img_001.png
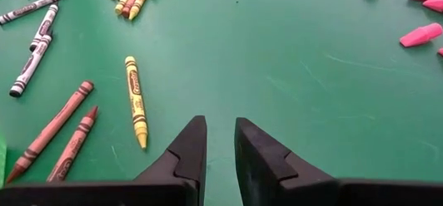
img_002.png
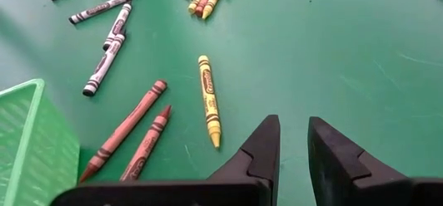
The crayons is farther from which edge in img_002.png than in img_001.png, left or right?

Left

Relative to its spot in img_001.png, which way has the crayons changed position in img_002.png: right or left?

Right

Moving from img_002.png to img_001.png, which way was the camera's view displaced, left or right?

Right

